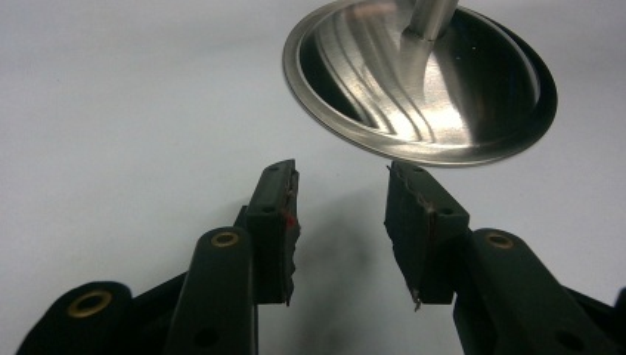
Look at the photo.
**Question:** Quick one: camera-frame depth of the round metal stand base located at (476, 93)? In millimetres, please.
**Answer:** About 159 mm from the camera.

